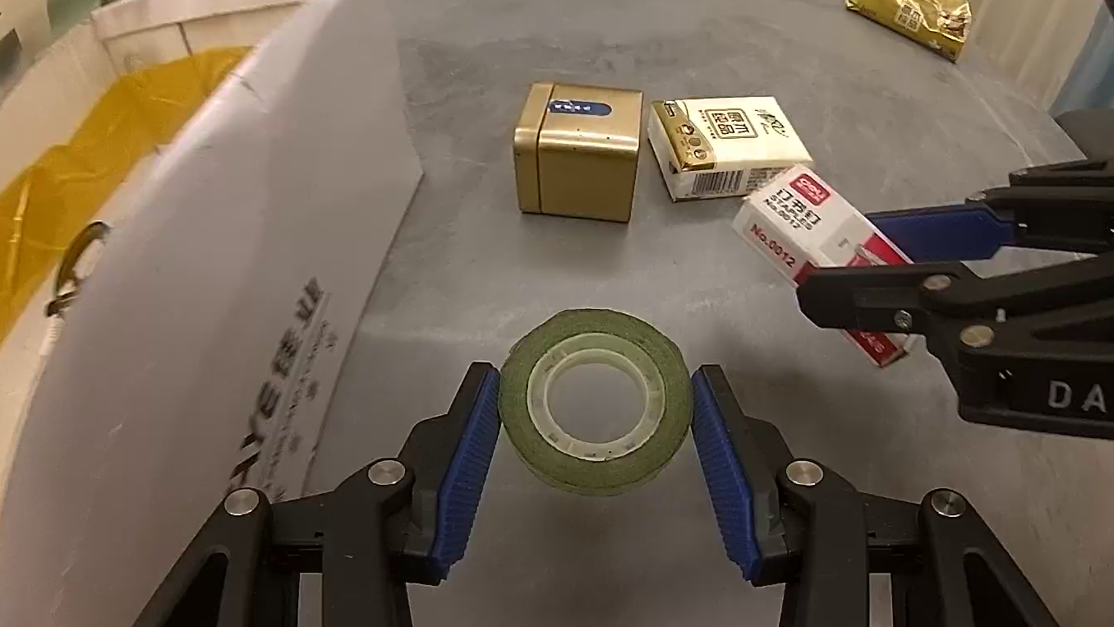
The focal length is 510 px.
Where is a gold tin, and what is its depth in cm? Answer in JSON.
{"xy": [579, 159], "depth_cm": 20.4}
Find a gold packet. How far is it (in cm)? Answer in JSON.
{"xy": [908, 7], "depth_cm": 38.8}
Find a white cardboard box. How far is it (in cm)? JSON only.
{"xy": [209, 213], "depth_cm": 9.5}
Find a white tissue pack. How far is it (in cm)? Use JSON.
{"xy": [727, 143], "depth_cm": 23.6}
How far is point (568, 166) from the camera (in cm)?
20.8
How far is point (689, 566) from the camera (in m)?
0.141
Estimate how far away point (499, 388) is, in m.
0.120
